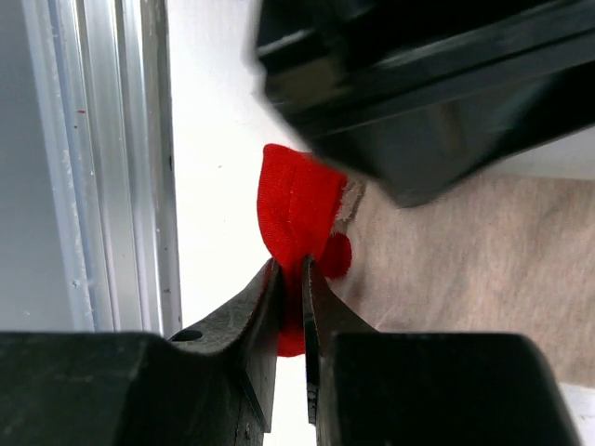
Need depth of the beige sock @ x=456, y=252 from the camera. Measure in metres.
0.154 metres.
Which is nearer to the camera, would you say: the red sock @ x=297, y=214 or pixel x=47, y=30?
The red sock @ x=297, y=214.
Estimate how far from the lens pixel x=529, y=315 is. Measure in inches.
5.8 inches.
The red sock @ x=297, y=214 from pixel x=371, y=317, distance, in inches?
2.8 inches.
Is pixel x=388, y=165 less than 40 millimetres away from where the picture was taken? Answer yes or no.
No.
